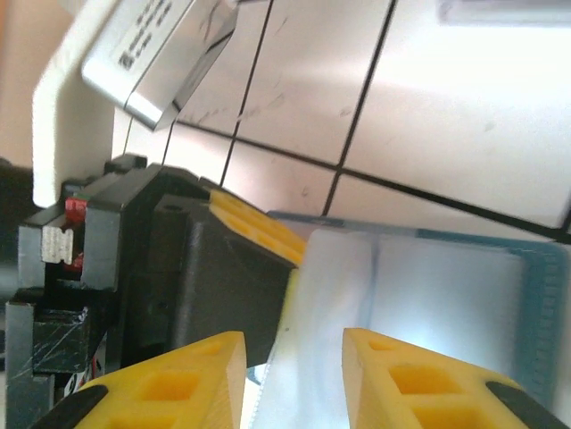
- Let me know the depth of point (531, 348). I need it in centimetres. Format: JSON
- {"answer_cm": 11.6}
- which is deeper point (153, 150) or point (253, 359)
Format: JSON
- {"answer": "point (153, 150)"}
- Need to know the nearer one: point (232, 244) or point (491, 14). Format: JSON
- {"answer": "point (232, 244)"}
